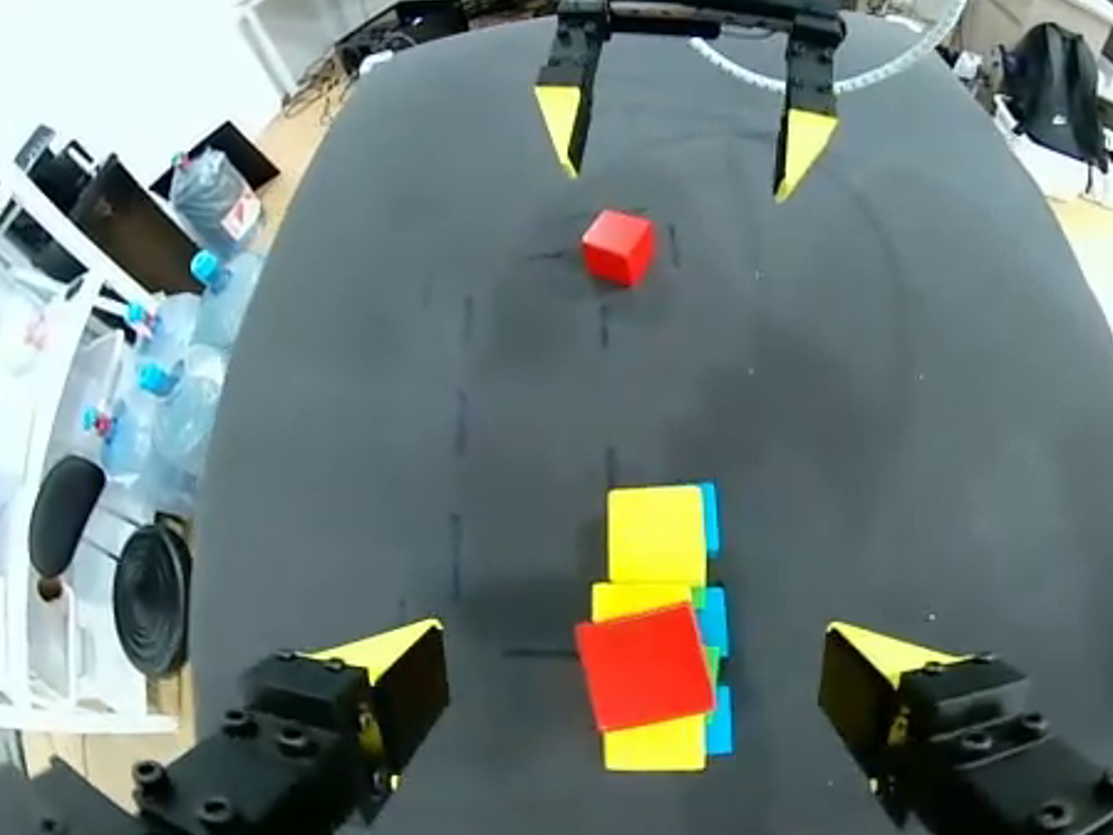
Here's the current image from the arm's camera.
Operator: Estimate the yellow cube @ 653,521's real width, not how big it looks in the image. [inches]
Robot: 1.2 inches
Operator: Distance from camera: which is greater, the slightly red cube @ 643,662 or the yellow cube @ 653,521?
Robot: The yellow cube
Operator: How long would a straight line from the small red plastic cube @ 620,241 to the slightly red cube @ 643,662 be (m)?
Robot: 0.229 meters
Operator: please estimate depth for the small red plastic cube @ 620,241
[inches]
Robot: 11.0 inches
